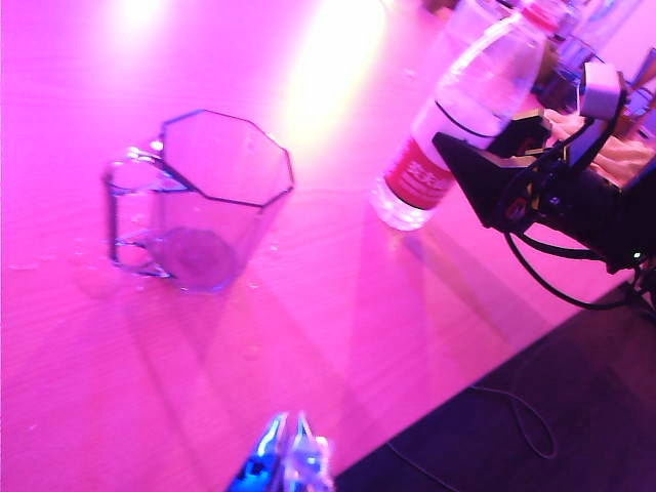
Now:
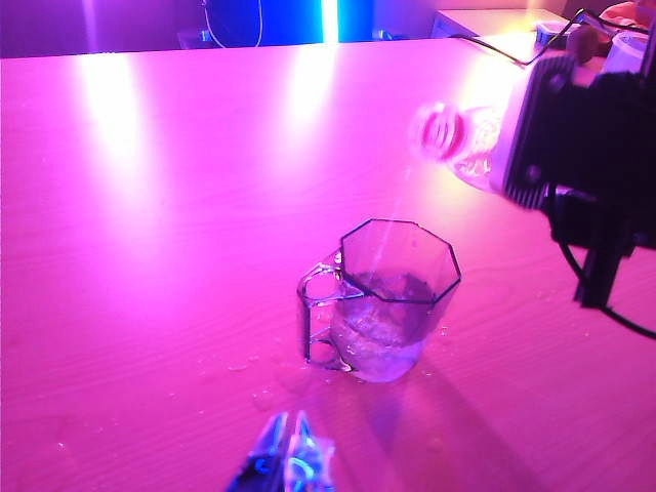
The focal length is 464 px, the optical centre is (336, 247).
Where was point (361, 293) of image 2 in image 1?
[182, 187]
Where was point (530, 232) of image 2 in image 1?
[369, 161]
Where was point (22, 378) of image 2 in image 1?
out of view
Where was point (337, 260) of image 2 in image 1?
[157, 147]
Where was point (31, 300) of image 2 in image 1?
out of view
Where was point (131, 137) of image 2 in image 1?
out of view
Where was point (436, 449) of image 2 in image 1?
[252, 357]
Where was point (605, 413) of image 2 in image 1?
[409, 326]
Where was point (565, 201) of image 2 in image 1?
moved
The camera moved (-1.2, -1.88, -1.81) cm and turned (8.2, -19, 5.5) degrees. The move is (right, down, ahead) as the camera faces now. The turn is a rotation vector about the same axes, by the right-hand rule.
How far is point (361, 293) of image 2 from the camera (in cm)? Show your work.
Match in image 1: (182, 187)
Lens distortion: small
With the camera's turn undone = (182, 187) rotated by (-8.2, 19, -5.5) degrees = (340, 263)
Parallax in y = 263 - 293 = -30 px
Pixels from centre = 263 - 247 = 16 px
Depth = (focal length × move down - pixels from centre × move ahead) / parallax = (464 × (-1.88) - 16 × (-1.81)) / (-30) = (-872.32 - (-28.96)) / (-30) = -843.36 / (-30) = 28.1 cm
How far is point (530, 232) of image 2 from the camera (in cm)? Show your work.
Match in image 1: (369, 161)
Lens distortion: small
With the camera's turn undone = (369, 161) rotated by (-8.2, 19, -5.5) degrees = (525, 214)
Parallax in y = 214 - 232 = -18 px
Pixels from centre = 214 - 247 = -33 px
Depth = (focal length × move down - pixels from centre × move ahead) / parallax = (464 × (-1.88) - (-33) × (-1.81)) / (-18) = (-872.32 - 59.73) / (-18) = -932.05 / (-18) = 51.8 cm
